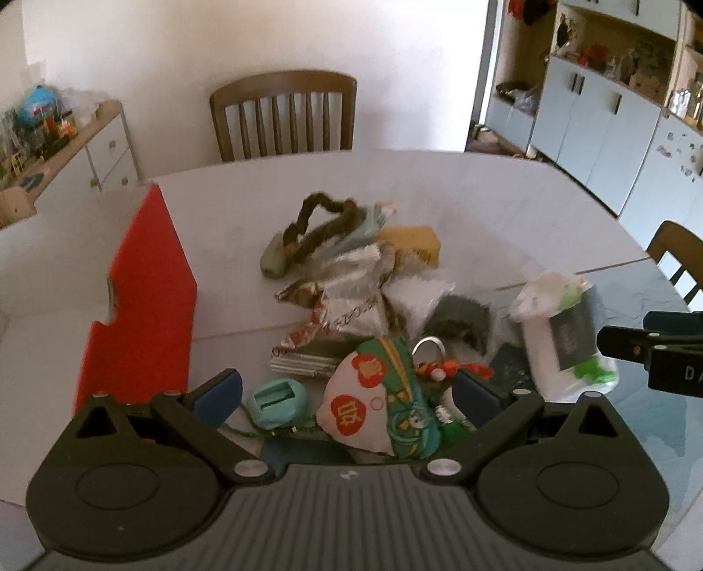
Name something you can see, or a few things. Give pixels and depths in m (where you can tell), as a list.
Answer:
- small teal case (276, 402): 0.188 m
- grey cloth (462, 318): 0.228 m
- yellow box (415, 246): 0.268 m
- dark fuzzy band (321, 222)
- fabric pouch (378, 401): 0.168 m
- open red box (140, 299): 0.159 m

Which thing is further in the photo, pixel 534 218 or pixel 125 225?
pixel 534 218

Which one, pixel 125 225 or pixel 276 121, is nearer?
pixel 125 225

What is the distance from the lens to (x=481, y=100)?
7.975 ft

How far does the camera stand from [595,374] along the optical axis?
0.563 feet

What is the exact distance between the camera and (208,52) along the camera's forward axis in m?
0.74

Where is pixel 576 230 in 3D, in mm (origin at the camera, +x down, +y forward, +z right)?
(-83, 358, 306)

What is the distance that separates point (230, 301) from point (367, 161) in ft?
0.94

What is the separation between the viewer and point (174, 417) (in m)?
0.08

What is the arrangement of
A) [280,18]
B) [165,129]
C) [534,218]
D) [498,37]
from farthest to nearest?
1. [498,37]
2. [165,129]
3. [280,18]
4. [534,218]

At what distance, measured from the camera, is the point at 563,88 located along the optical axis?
5.211 feet

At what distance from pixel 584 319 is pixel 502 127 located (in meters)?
2.89

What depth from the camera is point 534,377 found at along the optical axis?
21.2 centimetres

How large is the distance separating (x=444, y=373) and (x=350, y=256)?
0.341 feet

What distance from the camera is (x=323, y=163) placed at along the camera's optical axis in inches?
16.92

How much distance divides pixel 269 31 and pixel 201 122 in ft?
1.23

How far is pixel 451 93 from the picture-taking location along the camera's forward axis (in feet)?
3.42

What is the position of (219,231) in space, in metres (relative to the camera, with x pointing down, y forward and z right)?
(-0.065, 0.327, -0.137)
